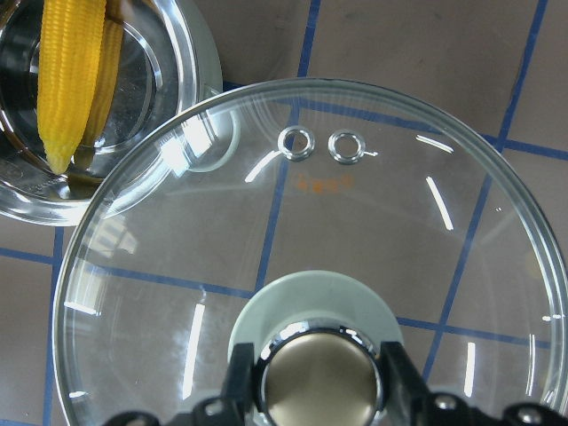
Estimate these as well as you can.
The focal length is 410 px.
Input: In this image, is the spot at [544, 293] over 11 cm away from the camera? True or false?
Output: true
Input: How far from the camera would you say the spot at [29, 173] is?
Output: 37.6 cm
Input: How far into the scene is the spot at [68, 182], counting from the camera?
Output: 38.2 cm
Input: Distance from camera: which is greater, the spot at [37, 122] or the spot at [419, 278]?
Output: the spot at [419, 278]
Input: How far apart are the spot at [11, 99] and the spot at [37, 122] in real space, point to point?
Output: 5.8 cm
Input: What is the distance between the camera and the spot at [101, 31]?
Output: 36.6 cm
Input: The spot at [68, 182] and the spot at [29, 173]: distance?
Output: 3.4 cm
